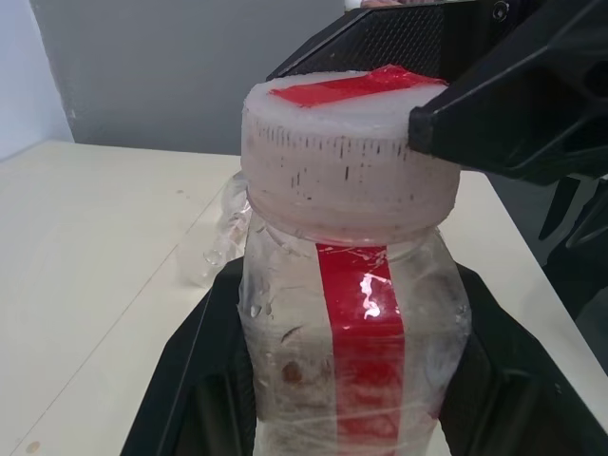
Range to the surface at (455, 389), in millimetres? The distance from the camera to the surface at (455, 389) is 65 mm.
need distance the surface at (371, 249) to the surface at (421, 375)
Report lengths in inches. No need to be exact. The actual distance between the surface at (371, 249) and the surface at (421, 375) is close to 1 in.
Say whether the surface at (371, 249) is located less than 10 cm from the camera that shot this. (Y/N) Y
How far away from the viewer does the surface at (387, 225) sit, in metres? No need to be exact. The surface at (387, 225) sits 0.06 m from the camera.
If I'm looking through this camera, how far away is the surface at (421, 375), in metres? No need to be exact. The surface at (421, 375) sits 0.06 m from the camera.
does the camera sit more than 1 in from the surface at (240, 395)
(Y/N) Y
